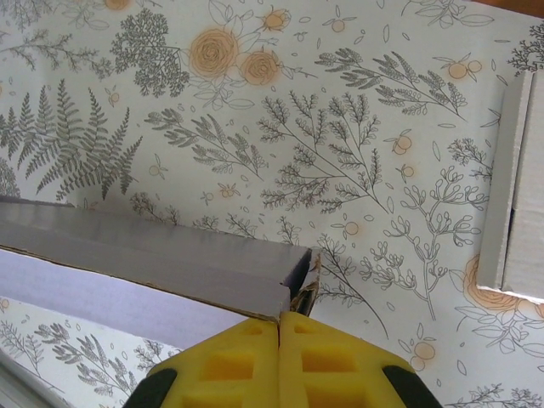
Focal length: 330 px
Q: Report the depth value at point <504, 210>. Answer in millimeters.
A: It's 190 millimeters away.
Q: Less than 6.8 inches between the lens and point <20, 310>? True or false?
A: false
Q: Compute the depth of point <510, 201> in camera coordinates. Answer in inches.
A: The depth is 7.4 inches.
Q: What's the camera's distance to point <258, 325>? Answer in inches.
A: Somewhere near 3.2 inches.
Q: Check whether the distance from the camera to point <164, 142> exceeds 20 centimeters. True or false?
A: true
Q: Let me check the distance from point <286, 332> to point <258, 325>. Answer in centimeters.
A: Best guess: 0.8 centimeters.
